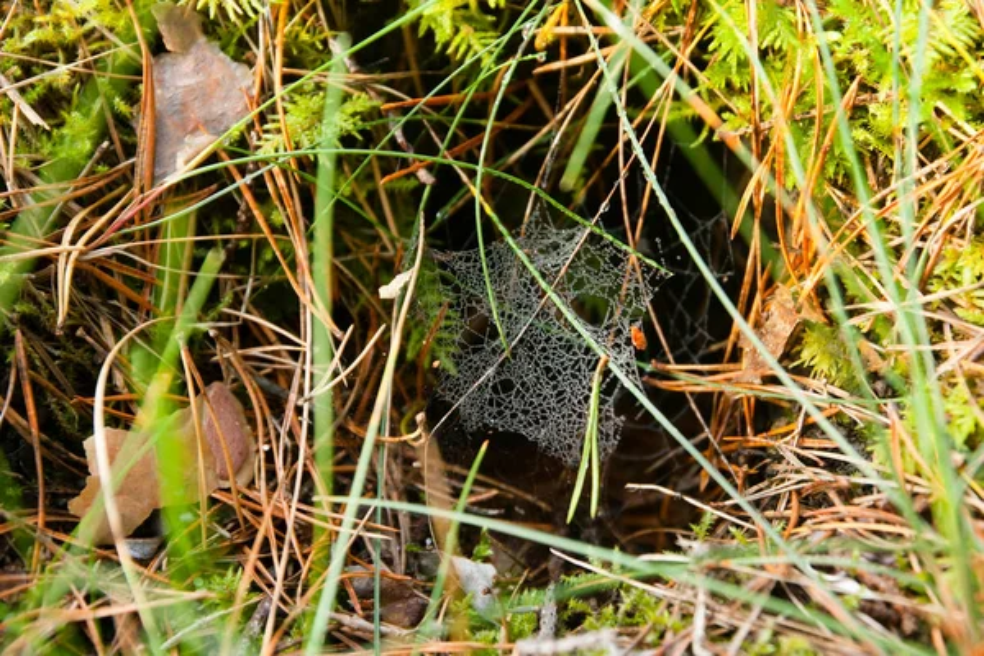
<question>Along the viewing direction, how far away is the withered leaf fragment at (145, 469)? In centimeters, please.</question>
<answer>29.1 centimeters</answer>
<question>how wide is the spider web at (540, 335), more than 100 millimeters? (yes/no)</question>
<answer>No</answer>
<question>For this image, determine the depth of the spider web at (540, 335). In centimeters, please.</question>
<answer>32.0 centimeters</answer>
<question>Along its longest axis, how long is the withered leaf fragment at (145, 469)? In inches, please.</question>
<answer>2.1 inches</answer>
